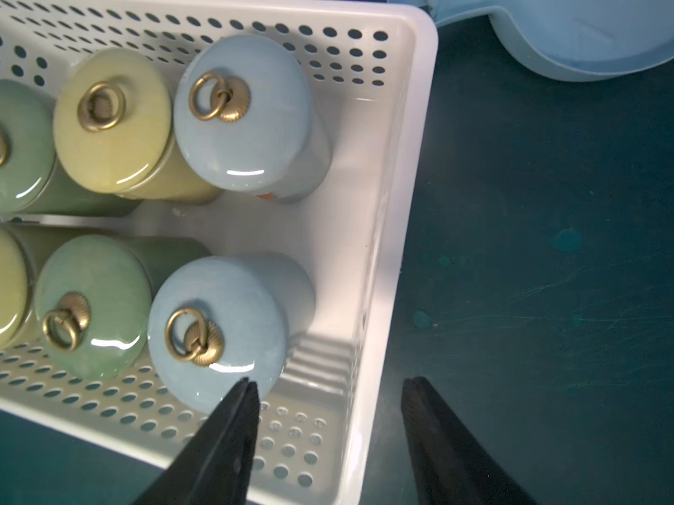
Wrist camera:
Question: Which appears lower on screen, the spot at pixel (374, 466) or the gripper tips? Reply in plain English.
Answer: The spot at pixel (374, 466) is lower in the image.

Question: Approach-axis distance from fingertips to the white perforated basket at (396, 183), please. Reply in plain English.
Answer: The forward offset of the white perforated basket at (396, 183) from the gripper's fingertips along the approach axis is 3in.

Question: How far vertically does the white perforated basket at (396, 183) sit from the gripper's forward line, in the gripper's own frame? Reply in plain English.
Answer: Seen from the wrist camera, the white perforated basket at (396, 183) sits off the gripper axis vertically, at 2in up.

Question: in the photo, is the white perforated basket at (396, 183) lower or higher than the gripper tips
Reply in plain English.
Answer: The white perforated basket at (396, 183) is higher in the photo.

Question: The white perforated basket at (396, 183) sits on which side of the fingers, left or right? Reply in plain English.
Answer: Aligning the TCP with the white perforated basket at (396, 183) requires a shift to the right.

